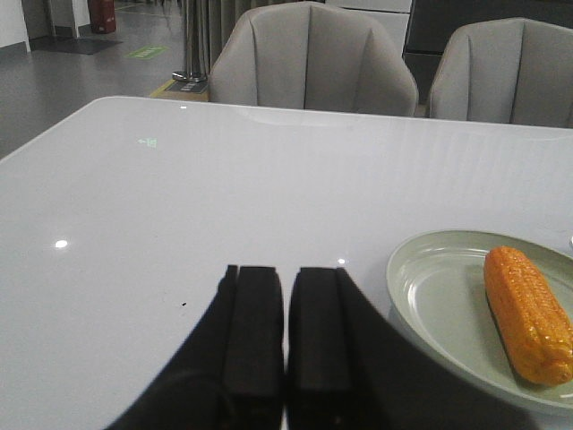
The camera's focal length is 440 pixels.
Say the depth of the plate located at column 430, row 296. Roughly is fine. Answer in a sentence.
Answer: Looking through the camera, the plate located at column 430, row 296 is about 37 centimeters away.
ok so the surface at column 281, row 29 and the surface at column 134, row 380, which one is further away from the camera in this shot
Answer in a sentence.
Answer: Depth comparison of the surface at column 281, row 29 and the surface at column 134, row 380: the farther is the surface at column 281, row 29.
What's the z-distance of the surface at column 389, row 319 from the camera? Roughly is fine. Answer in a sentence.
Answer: Looking through the camera, the surface at column 389, row 319 is about 36 centimeters away.
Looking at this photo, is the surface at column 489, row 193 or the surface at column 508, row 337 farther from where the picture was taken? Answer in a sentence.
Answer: Between the surface at column 489, row 193 and the surface at column 508, row 337, the greater distance from the camera belongs to the surface at column 489, row 193.
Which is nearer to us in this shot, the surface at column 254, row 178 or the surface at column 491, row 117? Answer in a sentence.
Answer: The nearer to the camera, of the surface at column 254, row 178 and the surface at column 491, row 117, is the surface at column 254, row 178.
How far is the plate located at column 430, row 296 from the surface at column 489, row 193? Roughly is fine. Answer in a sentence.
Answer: A string stretched from the plate located at column 430, row 296 to the surface at column 489, row 193 would measure 27 centimeters.
